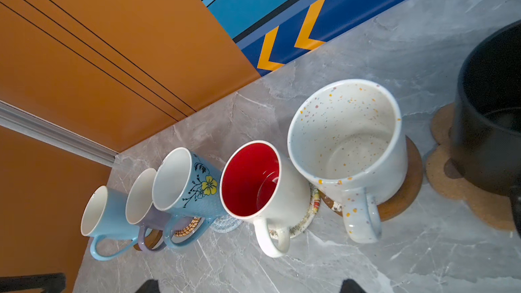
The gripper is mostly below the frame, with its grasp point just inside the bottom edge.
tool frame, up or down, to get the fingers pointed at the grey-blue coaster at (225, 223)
down
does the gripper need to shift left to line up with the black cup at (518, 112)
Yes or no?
no
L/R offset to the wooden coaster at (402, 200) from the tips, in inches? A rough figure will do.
right by 6 in
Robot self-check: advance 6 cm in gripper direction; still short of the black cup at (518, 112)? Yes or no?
yes
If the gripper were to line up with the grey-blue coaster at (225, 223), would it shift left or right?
left
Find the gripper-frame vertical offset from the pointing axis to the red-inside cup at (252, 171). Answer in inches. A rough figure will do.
down by 2 in
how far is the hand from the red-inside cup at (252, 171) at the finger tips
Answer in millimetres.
209 mm
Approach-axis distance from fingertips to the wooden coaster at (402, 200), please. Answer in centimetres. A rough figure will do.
12 cm
